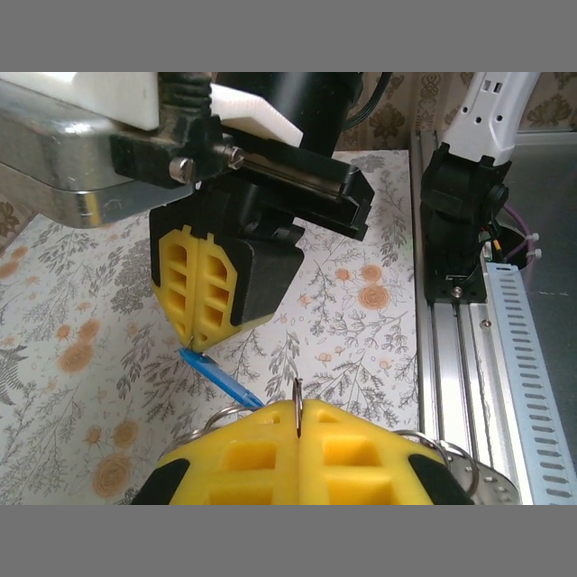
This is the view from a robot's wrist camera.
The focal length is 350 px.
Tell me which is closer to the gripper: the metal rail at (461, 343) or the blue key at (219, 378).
the blue key
